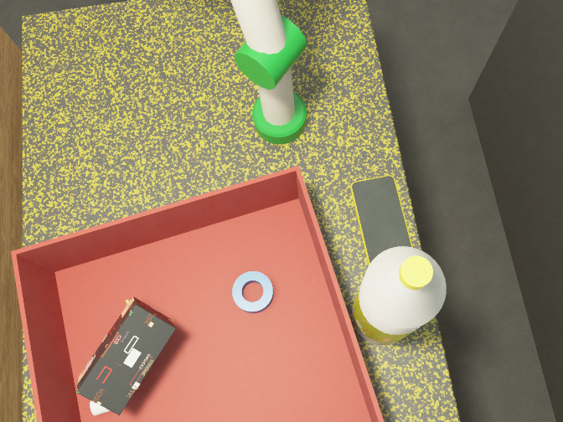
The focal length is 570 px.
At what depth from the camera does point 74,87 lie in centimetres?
97.9

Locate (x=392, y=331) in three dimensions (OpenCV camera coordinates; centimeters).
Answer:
(12.5, 13.6, 64.1)

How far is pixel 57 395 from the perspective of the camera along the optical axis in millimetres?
761

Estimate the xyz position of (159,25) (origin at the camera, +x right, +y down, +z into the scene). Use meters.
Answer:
(-0.213, -0.325, 1.007)

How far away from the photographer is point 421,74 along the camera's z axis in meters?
1.630

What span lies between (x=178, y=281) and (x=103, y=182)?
209 mm

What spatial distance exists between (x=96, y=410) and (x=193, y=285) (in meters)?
0.213

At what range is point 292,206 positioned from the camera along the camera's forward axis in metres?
0.887

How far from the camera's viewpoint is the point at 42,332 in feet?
2.537

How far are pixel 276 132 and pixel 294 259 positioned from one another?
20.0 centimetres

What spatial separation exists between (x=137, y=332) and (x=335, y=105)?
47.2 centimetres

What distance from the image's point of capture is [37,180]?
3.051 ft

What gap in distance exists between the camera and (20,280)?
0.756m

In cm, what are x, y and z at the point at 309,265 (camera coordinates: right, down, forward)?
(4.2, 8.1, 85.7)

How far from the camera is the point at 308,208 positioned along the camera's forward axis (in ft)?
2.497

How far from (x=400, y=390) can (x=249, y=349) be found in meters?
0.222

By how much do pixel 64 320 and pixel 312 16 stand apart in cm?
64.2

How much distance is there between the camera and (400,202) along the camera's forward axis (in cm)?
87.4

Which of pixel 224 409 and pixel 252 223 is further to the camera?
pixel 252 223
